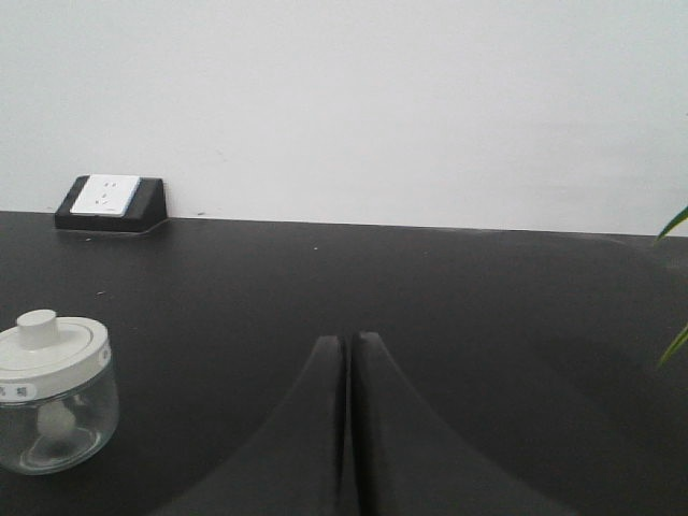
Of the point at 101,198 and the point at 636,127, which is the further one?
the point at 101,198

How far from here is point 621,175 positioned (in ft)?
2.681

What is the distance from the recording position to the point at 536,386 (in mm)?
456

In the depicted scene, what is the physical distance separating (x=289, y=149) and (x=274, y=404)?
0.514 meters

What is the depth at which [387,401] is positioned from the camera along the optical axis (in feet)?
0.294

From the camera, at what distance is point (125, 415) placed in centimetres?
41.9

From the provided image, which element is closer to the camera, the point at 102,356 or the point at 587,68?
the point at 102,356

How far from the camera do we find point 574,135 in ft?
2.640

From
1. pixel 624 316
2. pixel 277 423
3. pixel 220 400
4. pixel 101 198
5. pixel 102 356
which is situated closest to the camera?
pixel 277 423

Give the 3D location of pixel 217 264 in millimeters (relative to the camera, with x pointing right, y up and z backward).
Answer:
(-169, -33, -714)

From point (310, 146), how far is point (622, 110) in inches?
18.48

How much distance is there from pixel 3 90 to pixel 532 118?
85.6 cm

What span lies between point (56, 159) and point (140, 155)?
153 millimetres

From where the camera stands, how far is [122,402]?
434mm

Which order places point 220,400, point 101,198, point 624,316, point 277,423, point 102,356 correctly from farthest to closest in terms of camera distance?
point 101,198
point 624,316
point 220,400
point 102,356
point 277,423

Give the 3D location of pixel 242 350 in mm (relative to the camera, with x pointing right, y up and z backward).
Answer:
(-97, -105, -509)

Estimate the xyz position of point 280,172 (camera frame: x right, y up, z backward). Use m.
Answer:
(-0.105, 0.113, -0.875)

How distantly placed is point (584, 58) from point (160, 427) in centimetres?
72.4

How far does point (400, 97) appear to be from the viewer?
2.668ft

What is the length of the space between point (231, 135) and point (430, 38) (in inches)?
13.54

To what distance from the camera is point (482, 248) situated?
77.6 cm

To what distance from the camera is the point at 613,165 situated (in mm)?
813

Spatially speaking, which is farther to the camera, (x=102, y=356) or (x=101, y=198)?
(x=101, y=198)
